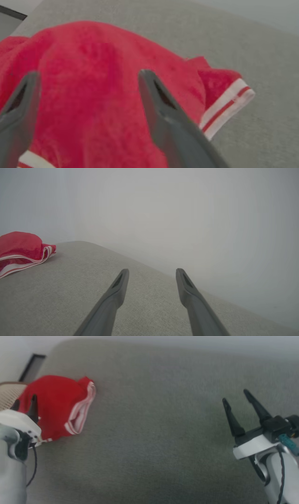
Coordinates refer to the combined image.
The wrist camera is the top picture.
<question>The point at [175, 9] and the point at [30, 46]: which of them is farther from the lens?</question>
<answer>The point at [175, 9].</answer>
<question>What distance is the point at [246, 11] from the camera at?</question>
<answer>53.0 centimetres.</answer>
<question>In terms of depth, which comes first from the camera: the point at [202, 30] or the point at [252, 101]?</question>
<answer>The point at [252, 101].</answer>
